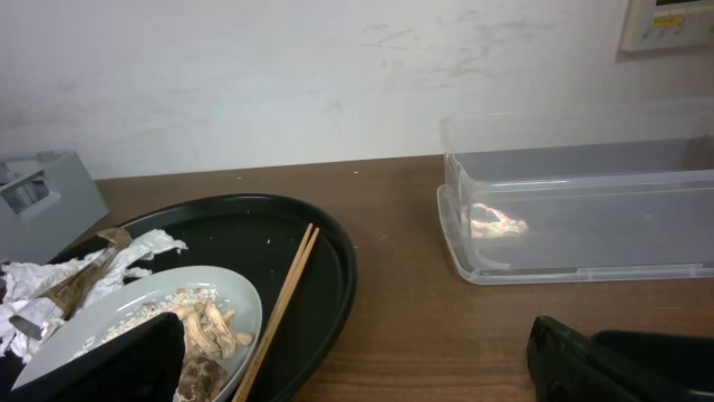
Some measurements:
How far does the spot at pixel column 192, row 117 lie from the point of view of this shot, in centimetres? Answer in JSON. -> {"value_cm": 61.4}
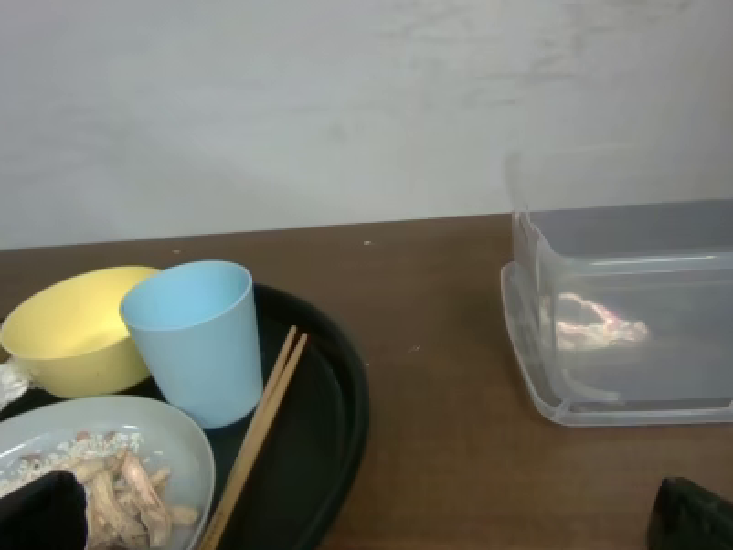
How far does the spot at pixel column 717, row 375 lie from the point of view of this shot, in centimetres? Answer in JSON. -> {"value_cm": 32.8}
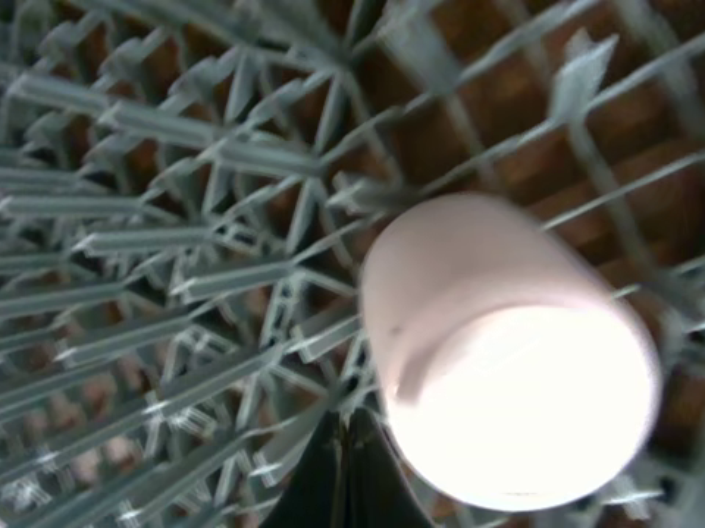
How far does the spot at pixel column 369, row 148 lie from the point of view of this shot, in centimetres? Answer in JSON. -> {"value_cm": 22.7}
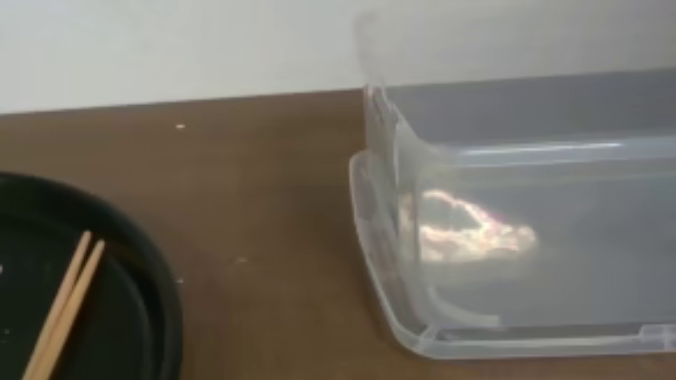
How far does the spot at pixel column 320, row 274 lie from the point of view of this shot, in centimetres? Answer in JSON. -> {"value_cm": 41.2}
